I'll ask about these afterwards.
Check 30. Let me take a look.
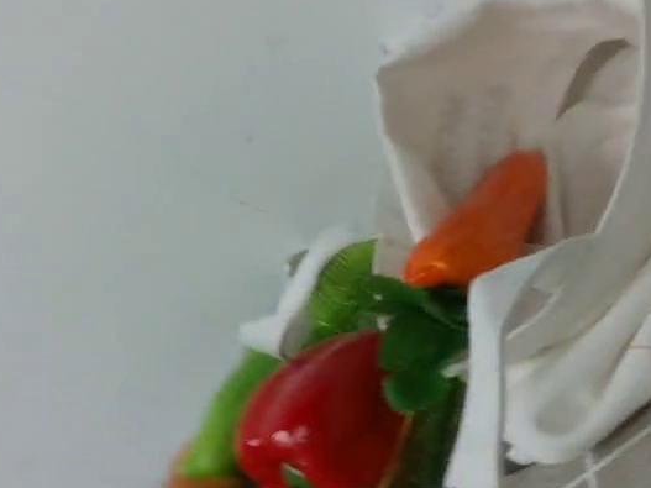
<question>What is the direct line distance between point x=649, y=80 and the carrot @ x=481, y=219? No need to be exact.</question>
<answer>roughly 12 cm</answer>
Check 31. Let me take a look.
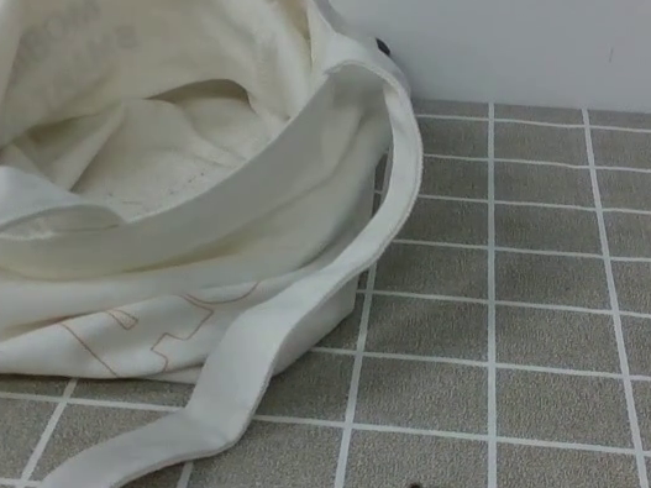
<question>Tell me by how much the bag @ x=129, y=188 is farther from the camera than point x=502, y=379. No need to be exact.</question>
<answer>roughly 8 cm</answer>
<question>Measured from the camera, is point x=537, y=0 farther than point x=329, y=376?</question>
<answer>yes</answer>
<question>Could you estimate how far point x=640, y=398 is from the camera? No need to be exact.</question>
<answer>roughly 38 cm</answer>
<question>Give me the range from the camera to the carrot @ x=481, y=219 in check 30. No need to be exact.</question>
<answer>roughly 48 cm</answer>
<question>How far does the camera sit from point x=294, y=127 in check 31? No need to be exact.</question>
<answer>roughly 37 cm</answer>
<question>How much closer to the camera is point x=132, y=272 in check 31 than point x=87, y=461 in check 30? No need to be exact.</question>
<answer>39 cm</answer>
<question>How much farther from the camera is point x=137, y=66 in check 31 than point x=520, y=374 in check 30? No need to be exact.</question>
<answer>11 cm</answer>
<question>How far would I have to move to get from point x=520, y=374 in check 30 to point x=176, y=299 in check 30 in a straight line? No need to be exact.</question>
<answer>roughly 33 cm</answer>
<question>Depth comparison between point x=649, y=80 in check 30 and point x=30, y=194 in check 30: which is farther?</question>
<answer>point x=30, y=194 in check 30</answer>
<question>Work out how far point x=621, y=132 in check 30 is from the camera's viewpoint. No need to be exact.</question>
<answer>roughly 52 cm</answer>
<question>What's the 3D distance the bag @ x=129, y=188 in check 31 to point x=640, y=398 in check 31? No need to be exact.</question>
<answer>roughly 22 cm</answer>
